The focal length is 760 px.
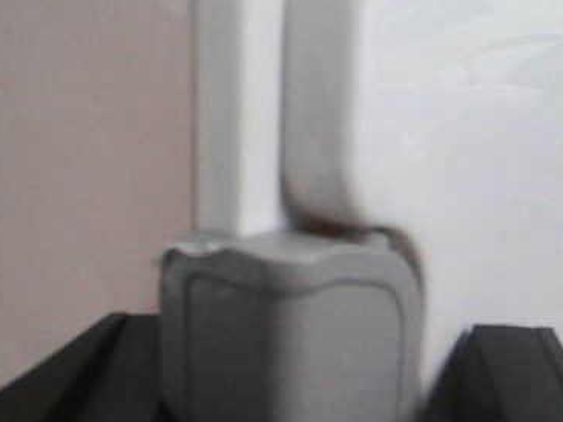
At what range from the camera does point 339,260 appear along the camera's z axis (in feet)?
0.286

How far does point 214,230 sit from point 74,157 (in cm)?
3.8

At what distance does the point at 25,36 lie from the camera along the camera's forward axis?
0.122 m

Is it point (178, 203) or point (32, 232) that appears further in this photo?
point (32, 232)

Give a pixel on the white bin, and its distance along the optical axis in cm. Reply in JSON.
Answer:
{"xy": [488, 105], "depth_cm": 11.1}

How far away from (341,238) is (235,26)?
0.029 metres

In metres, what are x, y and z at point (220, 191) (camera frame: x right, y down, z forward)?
(-0.007, -0.002, 0.093)

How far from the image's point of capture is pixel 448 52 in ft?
0.331

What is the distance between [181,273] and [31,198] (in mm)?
58

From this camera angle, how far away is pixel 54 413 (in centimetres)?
8.6

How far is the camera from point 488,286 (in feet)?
0.406

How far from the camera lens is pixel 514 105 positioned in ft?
0.383

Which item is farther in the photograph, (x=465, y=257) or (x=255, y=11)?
(x=465, y=257)

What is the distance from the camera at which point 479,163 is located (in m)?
0.113

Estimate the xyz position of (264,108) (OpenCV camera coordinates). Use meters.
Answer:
(-0.002, -0.012, 0.091)

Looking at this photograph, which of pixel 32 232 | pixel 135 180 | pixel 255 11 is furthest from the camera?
pixel 32 232

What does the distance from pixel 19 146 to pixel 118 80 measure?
3.7cm

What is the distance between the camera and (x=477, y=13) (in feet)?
0.337
